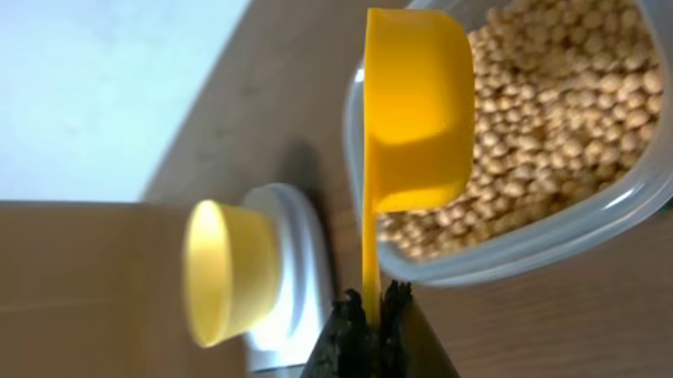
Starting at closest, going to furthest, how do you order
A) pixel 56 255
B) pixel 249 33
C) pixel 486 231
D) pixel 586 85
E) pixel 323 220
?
1. pixel 586 85
2. pixel 486 231
3. pixel 323 220
4. pixel 249 33
5. pixel 56 255

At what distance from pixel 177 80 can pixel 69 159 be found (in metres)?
0.340

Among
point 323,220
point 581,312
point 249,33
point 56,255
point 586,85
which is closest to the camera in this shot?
point 586,85

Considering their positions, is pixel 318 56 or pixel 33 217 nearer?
pixel 318 56

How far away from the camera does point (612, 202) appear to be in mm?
139

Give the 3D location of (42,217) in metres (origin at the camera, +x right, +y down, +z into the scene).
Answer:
(-0.633, 0.059, 1.107)

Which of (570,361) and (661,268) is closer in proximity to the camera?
(661,268)

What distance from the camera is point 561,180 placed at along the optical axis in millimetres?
178

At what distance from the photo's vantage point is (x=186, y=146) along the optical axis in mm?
828

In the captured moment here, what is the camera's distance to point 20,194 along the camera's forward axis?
1069mm

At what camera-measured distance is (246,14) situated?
0.615 m

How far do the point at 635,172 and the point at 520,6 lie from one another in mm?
92

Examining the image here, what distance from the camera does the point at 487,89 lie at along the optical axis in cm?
20.3

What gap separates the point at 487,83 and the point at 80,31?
58.4 centimetres

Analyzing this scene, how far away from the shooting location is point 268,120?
0.538 m

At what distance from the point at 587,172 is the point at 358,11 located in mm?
268

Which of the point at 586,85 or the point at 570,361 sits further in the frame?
the point at 570,361

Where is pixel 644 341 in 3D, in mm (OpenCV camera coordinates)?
(124, 62, 197)

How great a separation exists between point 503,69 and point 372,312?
14.4 centimetres

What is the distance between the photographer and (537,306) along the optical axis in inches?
9.51

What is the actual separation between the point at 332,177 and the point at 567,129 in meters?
0.254

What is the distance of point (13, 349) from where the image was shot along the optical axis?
100.4 cm

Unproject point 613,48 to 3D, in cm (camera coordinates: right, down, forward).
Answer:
(9.8, -5.0, 16.8)
